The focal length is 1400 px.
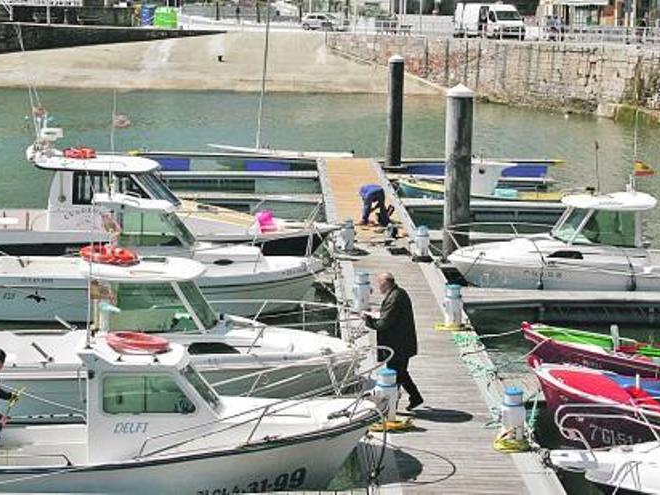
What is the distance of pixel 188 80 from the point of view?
68.0 m

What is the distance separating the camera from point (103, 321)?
1659 centimetres

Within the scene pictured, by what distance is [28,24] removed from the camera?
74.1 meters

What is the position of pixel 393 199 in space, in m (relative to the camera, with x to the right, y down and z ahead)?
(1.35, -1.02, 29.95)

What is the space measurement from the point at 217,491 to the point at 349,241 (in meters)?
11.7

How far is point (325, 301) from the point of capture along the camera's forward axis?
79.7 feet

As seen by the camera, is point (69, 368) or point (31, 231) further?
point (31, 231)

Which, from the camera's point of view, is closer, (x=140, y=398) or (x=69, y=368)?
(x=140, y=398)

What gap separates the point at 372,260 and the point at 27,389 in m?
9.50

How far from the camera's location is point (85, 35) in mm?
73268

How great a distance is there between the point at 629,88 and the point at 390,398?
45594 millimetres

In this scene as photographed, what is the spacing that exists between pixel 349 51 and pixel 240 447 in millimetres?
58813

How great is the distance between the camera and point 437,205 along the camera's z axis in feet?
102

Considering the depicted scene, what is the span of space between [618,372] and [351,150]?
29.5 meters

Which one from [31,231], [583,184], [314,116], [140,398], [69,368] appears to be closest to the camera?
[140,398]

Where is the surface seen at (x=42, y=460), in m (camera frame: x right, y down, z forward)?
(-2.81, 2.08, 13.68)

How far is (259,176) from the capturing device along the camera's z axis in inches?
1424

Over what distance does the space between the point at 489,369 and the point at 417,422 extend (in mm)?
2261

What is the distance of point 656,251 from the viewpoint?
2413 cm

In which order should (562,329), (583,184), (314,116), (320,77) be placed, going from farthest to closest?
(320,77) > (314,116) > (583,184) > (562,329)

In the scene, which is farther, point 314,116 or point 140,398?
point 314,116

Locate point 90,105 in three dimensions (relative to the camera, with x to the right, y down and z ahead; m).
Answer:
(-10.22, -6.06, 59.76)

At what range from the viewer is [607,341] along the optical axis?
19.1 metres
